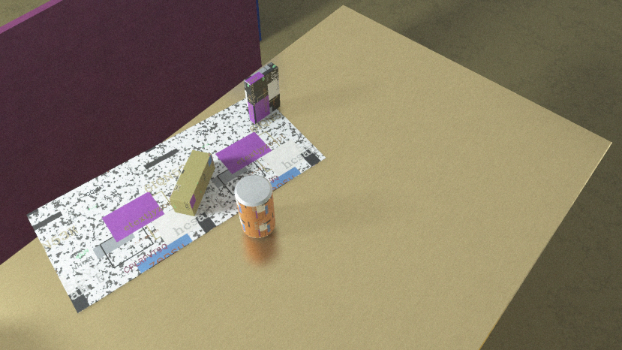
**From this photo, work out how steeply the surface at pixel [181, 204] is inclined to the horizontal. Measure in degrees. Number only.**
89

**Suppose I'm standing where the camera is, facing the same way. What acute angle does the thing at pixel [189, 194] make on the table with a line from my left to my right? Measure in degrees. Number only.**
77

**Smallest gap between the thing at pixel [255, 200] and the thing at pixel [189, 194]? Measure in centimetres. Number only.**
9.2

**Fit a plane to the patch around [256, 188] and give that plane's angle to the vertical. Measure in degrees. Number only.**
90

